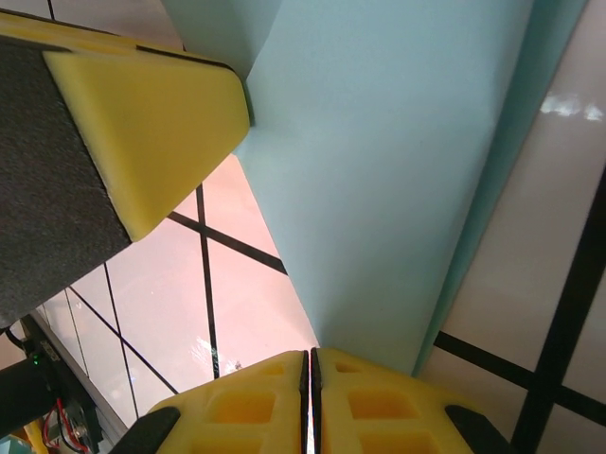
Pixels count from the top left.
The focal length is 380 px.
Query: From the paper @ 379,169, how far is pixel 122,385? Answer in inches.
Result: 10.1
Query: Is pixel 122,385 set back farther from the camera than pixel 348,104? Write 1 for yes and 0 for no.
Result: 1
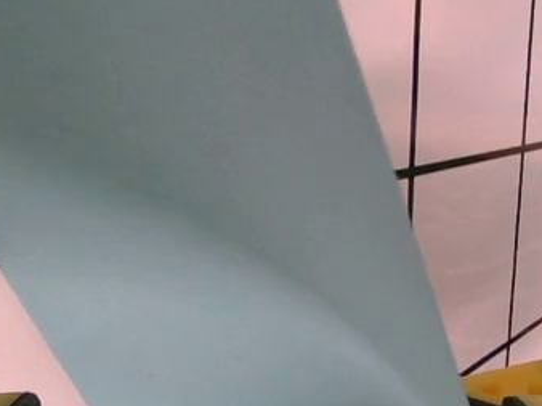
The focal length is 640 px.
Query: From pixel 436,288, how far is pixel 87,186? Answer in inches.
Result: 6.9
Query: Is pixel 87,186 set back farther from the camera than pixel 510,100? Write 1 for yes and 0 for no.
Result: 0
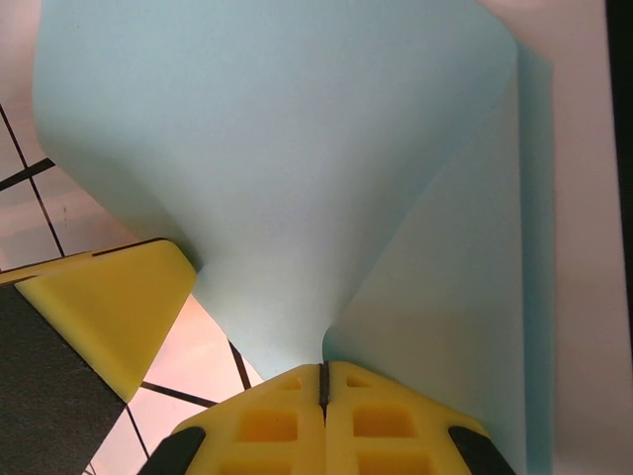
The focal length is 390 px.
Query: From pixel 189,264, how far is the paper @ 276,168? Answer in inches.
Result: 1.8
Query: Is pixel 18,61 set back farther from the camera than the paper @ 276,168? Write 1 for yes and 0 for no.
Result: 1
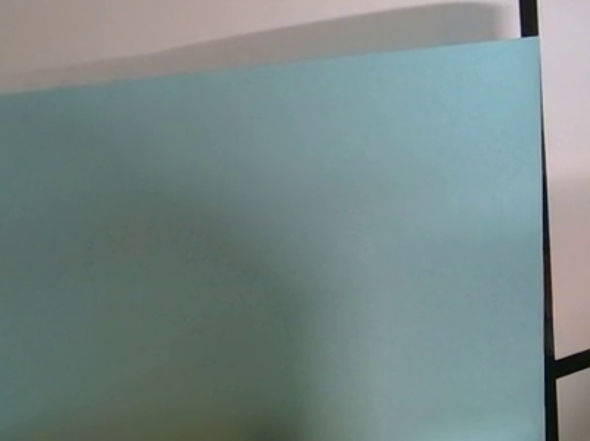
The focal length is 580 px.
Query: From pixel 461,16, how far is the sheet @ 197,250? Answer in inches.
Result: 2.3
